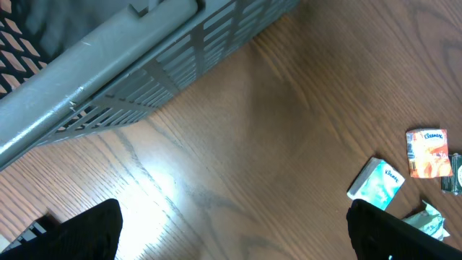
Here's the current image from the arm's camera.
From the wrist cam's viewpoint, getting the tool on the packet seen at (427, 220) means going down.
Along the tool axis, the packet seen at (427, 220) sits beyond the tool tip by nineteen centimetres.
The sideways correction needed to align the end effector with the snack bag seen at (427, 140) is thirty centimetres to the right.
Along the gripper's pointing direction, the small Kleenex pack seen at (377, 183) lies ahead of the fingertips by twenty-one centimetres.
